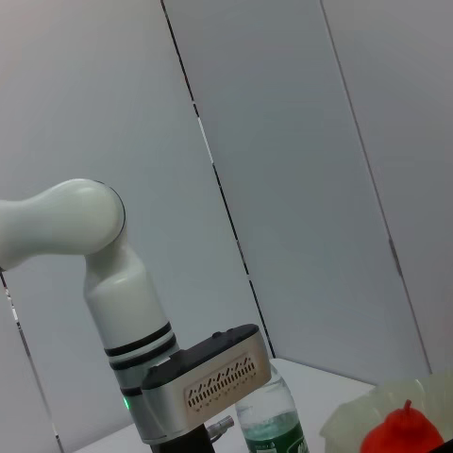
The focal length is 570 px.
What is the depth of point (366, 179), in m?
0.69
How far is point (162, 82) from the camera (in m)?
1.03
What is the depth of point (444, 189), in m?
0.59
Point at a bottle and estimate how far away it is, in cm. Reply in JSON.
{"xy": [272, 427], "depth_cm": 57.1}
